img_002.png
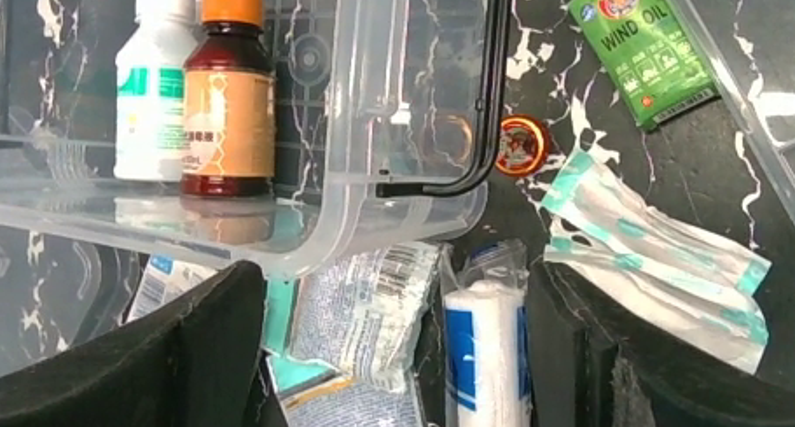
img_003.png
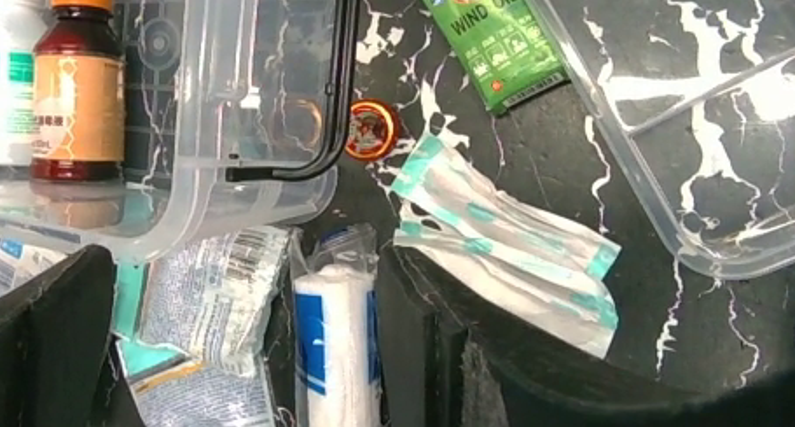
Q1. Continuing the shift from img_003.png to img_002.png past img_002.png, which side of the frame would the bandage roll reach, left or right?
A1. right

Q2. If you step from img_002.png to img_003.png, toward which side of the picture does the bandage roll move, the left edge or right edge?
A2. left edge

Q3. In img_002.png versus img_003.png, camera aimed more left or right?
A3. left

